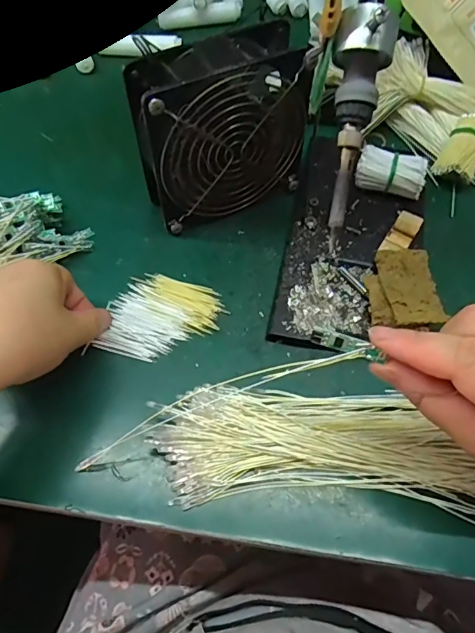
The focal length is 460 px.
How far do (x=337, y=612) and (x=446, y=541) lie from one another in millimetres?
114

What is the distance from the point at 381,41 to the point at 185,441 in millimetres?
239

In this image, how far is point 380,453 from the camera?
0.905 ft

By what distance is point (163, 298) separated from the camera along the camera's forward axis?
33.6 cm

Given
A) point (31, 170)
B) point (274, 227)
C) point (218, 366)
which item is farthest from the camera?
point (31, 170)

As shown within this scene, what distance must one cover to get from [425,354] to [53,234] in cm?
28.3

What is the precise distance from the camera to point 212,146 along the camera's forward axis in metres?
0.315

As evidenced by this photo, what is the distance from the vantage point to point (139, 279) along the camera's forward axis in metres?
0.347

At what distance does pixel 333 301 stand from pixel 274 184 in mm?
113

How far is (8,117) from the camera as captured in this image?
1.438 feet

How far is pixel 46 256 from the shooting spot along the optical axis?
1.109 feet

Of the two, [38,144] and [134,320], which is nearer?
[134,320]

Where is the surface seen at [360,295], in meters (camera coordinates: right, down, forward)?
(0.089, -0.015, 0.332)

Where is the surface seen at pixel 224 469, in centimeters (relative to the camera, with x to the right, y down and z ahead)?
(-0.8, 9.0, 27.0)

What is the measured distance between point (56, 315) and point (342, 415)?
181mm

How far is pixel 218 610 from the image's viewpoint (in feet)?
1.115

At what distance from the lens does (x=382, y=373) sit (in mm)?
214

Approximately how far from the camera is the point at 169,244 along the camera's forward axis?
36.5 cm

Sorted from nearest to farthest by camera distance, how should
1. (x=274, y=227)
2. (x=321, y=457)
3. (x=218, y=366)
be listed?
1. (x=321, y=457)
2. (x=218, y=366)
3. (x=274, y=227)

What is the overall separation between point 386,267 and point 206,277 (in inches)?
5.19

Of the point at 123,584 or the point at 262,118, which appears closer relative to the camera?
the point at 262,118

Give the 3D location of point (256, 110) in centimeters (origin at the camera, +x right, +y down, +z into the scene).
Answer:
(1.3, -13.9, 31.1)

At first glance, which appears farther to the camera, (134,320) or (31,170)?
(31,170)
